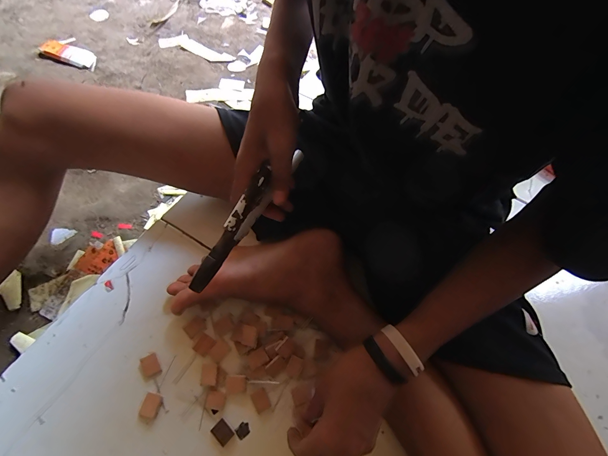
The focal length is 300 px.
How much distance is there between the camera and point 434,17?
19.8 cm

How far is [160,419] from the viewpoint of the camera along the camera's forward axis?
0.348 meters

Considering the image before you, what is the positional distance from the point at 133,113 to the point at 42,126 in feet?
0.338

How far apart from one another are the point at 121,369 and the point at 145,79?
679 millimetres

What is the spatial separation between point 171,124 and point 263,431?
41.4cm

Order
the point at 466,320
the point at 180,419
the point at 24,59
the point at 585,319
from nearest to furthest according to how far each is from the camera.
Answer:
the point at 466,320, the point at 180,419, the point at 585,319, the point at 24,59

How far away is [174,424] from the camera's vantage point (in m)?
0.346

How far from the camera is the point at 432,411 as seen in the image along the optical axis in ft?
1.062

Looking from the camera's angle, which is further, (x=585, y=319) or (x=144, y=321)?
(x=585, y=319)

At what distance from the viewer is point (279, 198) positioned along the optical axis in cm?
32.3

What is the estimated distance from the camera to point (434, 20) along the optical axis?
20.0cm

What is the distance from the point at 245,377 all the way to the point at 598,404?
48.1cm

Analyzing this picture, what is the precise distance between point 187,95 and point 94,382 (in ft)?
2.075

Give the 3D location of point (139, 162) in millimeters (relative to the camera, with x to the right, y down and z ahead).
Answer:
(-229, -92, 414)

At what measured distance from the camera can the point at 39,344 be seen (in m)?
0.371

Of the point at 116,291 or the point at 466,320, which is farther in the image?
the point at 116,291

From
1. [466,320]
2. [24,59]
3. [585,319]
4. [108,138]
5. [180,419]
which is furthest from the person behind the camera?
[24,59]

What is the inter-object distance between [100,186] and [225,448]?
52.4 cm

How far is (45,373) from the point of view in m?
0.359

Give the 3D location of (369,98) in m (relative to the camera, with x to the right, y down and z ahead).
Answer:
(0.058, -0.114, 0.263)

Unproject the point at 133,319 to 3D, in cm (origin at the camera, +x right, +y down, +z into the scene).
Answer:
(-22.8, 12.2, 39.7)

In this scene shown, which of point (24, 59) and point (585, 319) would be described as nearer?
point (585, 319)

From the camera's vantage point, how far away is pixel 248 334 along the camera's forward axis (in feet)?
1.258
